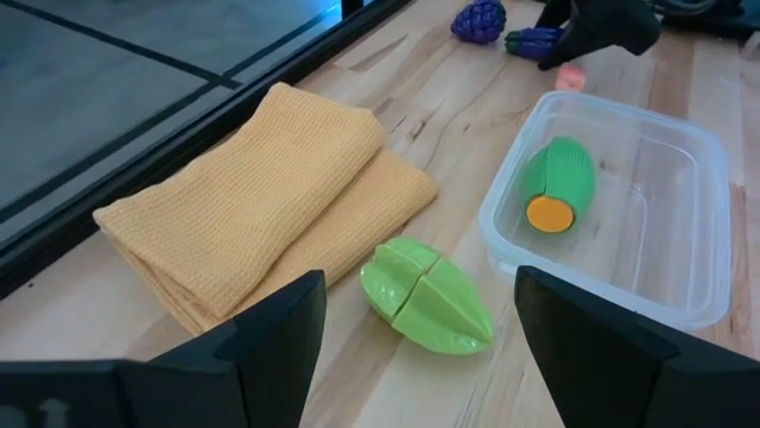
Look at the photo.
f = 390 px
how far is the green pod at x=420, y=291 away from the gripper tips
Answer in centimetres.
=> 9.5
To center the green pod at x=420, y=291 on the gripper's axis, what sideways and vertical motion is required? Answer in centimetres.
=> right: 0.9; down: 5.0
